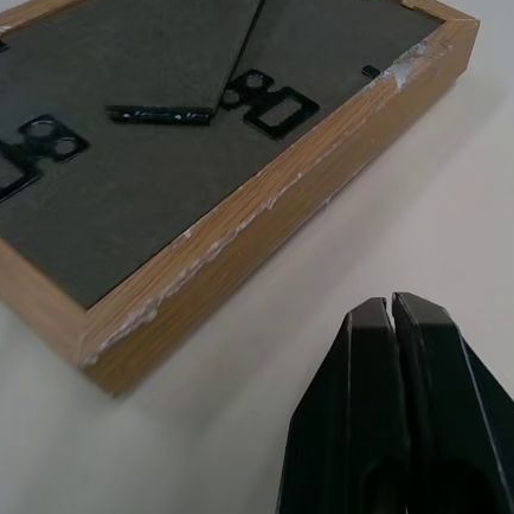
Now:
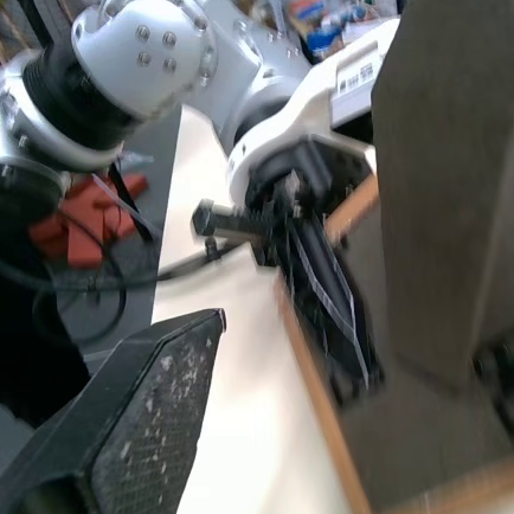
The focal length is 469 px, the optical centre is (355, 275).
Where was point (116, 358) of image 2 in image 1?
on the gripper
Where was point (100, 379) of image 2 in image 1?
on the gripper
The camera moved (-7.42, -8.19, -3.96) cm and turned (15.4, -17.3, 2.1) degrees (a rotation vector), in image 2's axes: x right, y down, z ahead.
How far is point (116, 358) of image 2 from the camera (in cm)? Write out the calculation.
Match in image 1: it moves with the camera, so can't triangulate
Estimated depth ≈ 7.0 cm
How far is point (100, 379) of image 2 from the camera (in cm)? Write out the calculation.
Match in image 1: it moves with the camera, so can't triangulate
Estimated depth ≈ 6.6 cm
